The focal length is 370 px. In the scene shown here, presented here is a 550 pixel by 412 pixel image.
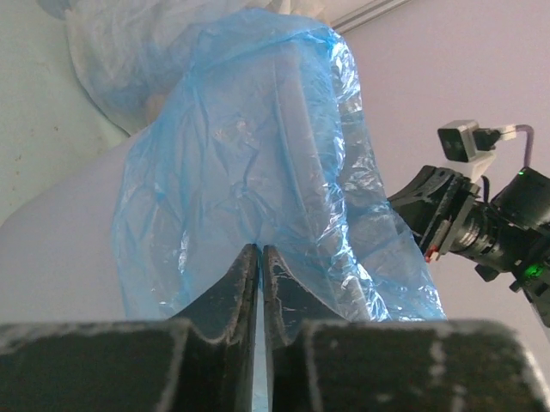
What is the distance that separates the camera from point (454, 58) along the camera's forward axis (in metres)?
0.797

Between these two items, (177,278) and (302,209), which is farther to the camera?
(177,278)

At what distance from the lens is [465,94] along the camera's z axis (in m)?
0.788

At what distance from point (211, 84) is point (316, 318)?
13.0 cm

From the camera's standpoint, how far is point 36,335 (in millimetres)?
32

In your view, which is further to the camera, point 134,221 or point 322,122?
point 134,221

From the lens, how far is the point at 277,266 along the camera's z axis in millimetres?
115

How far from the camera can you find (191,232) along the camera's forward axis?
0.549 ft

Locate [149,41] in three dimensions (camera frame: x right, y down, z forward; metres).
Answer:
(-0.126, -0.165, 0.364)

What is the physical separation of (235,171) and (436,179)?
0.982 feet

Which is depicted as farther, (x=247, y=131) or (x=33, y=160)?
(x=33, y=160)

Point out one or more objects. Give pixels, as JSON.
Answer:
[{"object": "film", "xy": [258, 172]}]

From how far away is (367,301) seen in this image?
0.154 metres

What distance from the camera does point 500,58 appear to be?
77.0 cm

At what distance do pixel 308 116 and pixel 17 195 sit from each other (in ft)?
0.920

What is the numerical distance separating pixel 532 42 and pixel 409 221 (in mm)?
627

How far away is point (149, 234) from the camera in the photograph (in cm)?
17.8

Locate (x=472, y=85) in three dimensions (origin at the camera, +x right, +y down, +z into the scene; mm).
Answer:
(413, -253, 784)
